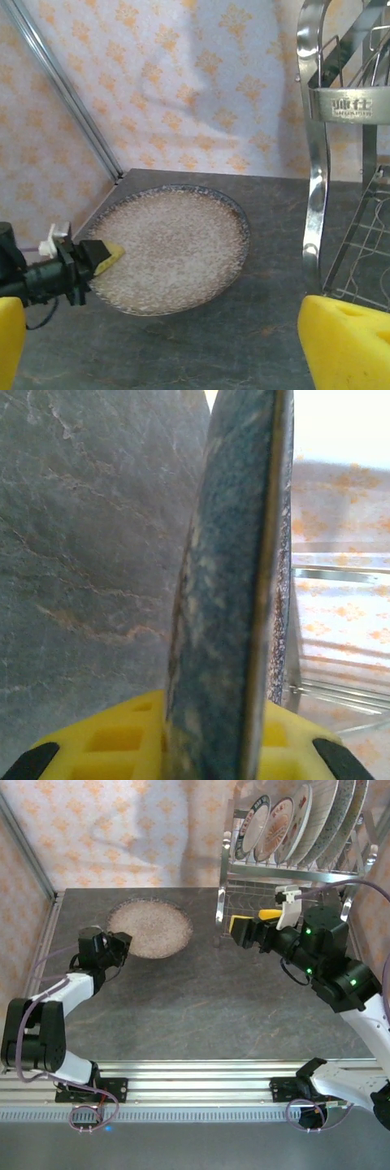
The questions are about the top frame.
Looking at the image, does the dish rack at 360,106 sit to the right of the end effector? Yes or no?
yes
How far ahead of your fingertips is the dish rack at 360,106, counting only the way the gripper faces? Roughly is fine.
16 cm
